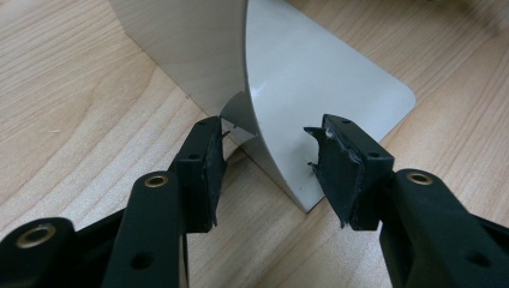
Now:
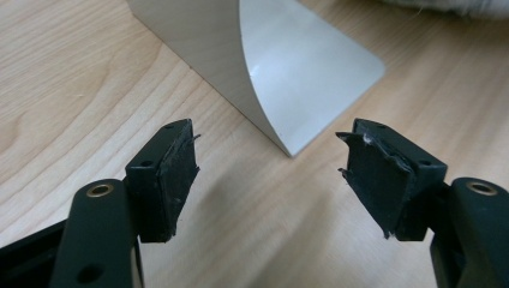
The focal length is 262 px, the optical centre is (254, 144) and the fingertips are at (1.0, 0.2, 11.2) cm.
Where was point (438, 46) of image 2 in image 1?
[475, 69]
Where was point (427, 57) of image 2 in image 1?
[463, 82]
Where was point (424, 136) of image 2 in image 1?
[467, 183]
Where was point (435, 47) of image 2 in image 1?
[471, 71]
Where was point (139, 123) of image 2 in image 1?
[125, 165]
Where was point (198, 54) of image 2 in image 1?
[198, 80]
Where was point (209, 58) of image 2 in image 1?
[211, 84]
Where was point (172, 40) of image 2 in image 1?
[168, 62]
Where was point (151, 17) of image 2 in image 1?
[147, 36]
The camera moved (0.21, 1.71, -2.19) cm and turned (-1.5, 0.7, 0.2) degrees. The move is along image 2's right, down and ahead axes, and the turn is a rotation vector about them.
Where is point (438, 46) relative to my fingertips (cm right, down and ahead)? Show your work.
Same point in image 1: (475, 69)
Lens distortion: small
With the camera's turn undone = (475, 69) rotated by (1.5, -0.7, -0.2) degrees = (471, 62)
Disparity in x = 471 - 438 = 33 px
Pixels from centre = 471 - 254 = 217 px
Depth = (focal length * move right - pixels from centre * move ahead) / disparity = (262 * 0.21 - 217 * (-2.19)) / 33 = (55.02 - (-475.23)) / 33 = 530.25 / 33 = 16.1 cm
Right of the camera ≈ 11.5 cm
Down from the camera ≈ -6.1 cm
Offset = (right, down, depth) - fingertips = (11.5, -6.1, 16.1) - (1.0, 0.2, 11.2) = (10.5, -6.3, 4.9) cm
Would closing now pinch that exact spot? no
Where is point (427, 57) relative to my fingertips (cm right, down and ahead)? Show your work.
Same point in image 1: (463, 82)
Lens distortion: small
With the camera's turn undone = (463, 82) rotated by (1.5, -0.7, -0.2) degrees = (459, 75)
Disparity in x = 459 - 427 = 32 px
Pixels from centre = 459 - 254 = 205 px
Depth = (focal length * move right - pixels from centre * move ahead) / disparity = (262 * 0.21 - 205 * (-2.19)) / 32 = (55.02 - (-448.95)) / 32 = 503.97 / 32 = 15.7 cm
Right of the camera ≈ 10.5 cm
Down from the camera ≈ -5.4 cm
Offset = (right, down, depth) - fingertips = (10.5, -5.4, 15.7) - (1.0, 0.2, 11.2) = (9.5, -5.6, 4.5) cm
Would closing now pinch that exact spot? no
